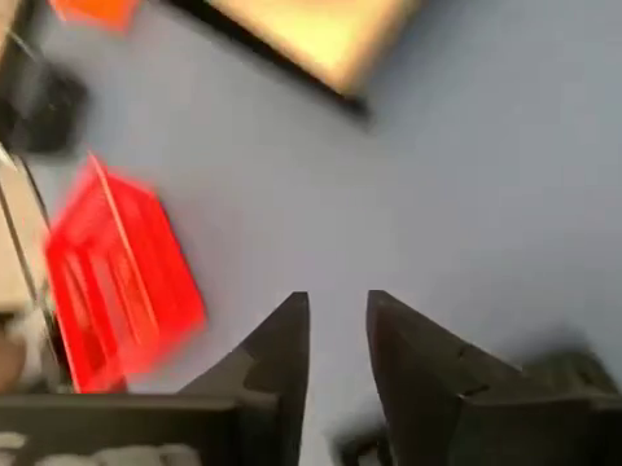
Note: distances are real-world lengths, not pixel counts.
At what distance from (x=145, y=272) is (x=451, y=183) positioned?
8.21 inches

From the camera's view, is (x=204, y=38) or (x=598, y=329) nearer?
(x=598, y=329)

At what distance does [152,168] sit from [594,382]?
341mm

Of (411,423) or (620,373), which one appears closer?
(411,423)

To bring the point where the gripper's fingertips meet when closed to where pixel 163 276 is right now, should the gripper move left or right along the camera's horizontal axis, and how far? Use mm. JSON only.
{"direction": "left", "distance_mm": 114}

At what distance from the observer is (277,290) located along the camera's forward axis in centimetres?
27.1

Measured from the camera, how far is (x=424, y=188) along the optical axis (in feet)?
0.72

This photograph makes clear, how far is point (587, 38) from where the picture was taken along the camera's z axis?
7.11 inches

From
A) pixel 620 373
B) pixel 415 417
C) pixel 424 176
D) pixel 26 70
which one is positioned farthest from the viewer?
pixel 26 70

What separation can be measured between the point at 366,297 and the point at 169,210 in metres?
0.19

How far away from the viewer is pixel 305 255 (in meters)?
0.26

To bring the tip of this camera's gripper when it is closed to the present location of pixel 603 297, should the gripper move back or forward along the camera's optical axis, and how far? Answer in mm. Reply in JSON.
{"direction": "forward", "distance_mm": 62}

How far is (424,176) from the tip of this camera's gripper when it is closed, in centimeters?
13.1

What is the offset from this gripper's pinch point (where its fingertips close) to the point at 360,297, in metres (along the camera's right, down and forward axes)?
(0.021, 0.017, 0.126)

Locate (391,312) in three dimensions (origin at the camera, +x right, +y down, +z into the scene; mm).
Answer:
(17, 17, 90)

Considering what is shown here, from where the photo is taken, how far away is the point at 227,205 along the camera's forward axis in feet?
1.00

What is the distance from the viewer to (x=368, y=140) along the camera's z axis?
0.788 ft

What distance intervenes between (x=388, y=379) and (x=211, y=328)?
23.7 cm

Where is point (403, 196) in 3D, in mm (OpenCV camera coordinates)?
(49, -20, 225)

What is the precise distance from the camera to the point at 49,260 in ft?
1.17

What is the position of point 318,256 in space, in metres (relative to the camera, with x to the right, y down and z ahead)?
(0.004, 0.015, 0.255)

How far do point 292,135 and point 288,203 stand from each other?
0.04m

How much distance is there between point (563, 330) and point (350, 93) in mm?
164

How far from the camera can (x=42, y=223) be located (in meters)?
0.49

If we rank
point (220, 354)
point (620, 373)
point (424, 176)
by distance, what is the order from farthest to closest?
point (220, 354) → point (424, 176) → point (620, 373)

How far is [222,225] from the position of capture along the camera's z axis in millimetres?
306
